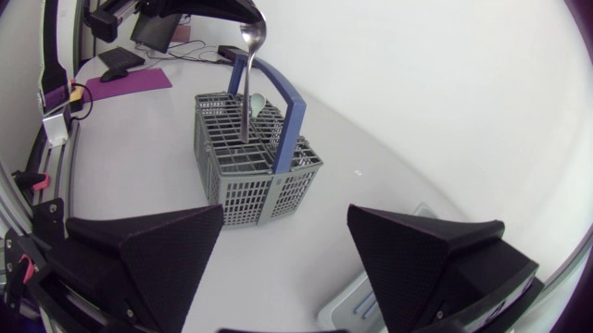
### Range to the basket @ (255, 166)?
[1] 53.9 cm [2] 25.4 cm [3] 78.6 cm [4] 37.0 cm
2

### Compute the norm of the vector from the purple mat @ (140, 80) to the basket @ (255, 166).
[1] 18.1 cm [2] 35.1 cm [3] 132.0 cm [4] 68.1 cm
4

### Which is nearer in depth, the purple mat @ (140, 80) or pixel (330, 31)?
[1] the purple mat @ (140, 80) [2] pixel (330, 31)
1

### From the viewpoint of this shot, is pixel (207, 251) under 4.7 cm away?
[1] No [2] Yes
1

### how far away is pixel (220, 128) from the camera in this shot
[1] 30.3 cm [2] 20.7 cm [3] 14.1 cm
1

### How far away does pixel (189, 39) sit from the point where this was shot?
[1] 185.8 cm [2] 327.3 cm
1

